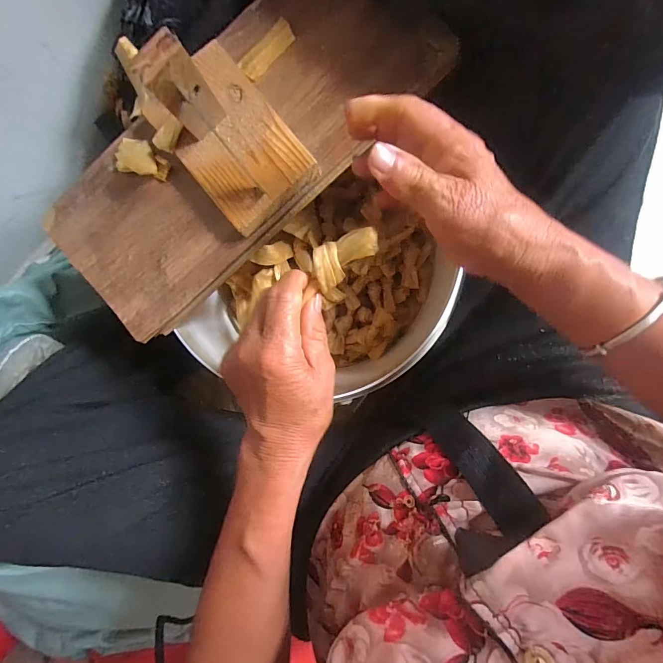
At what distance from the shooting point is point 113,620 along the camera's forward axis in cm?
55.3

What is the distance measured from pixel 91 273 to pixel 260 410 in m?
0.24

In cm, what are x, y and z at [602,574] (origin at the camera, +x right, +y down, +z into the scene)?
(12.1, 10.8, 17.6)

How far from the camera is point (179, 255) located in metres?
0.37

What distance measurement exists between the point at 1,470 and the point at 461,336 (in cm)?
40.9

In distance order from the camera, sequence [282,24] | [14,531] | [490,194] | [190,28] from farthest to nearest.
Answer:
[190,28]
[282,24]
[14,531]
[490,194]

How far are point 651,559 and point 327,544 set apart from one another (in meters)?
0.22

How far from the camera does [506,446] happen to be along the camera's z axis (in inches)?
10.81

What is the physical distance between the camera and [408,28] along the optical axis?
1.091 feet

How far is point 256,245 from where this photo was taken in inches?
14.55

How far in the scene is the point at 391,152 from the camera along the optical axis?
22.4cm

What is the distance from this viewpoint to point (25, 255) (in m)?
0.58

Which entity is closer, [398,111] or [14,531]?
[398,111]

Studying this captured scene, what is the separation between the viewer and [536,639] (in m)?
0.18

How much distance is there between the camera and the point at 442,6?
12.69 inches

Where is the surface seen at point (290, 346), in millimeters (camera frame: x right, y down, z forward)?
(-26, 10, 249)

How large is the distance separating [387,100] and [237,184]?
0.493 feet

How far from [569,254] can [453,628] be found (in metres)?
0.21

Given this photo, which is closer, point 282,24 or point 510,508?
point 510,508

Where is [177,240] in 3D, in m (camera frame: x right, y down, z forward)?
(-0.143, -0.085, 0.366)

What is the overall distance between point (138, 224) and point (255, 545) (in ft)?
0.96

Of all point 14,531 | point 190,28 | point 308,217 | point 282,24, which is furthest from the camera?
point 308,217
